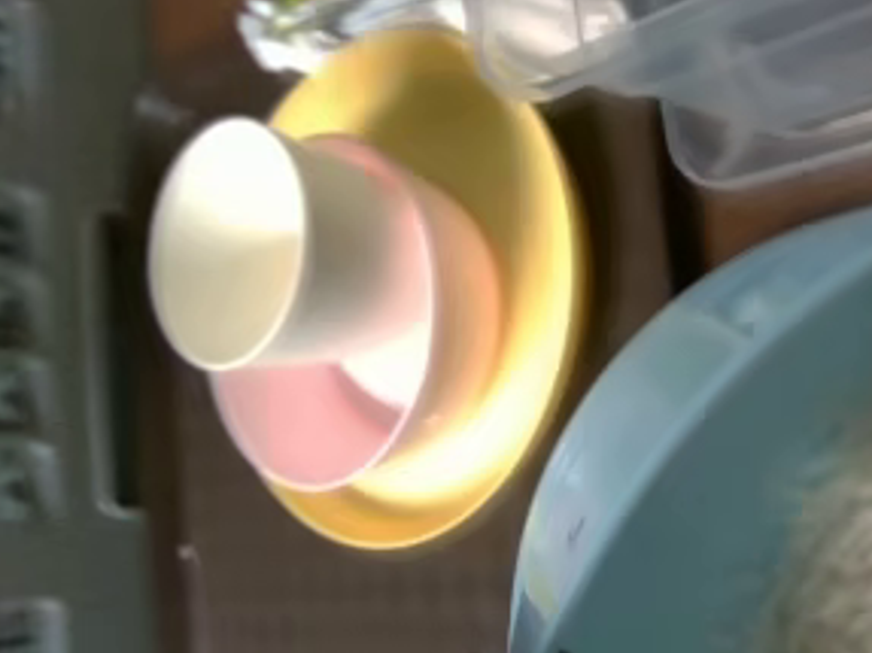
> Which is nearest the camera out of the pink bowl at [323, 417] and the white cup at [338, 305]?
white cup
> Quick check: width of the white cup at [338, 305]? Measure in inches.
3.5
> Guess how far the yellow plate at [399, 92] is from the lens. Measure in inches.
14.0
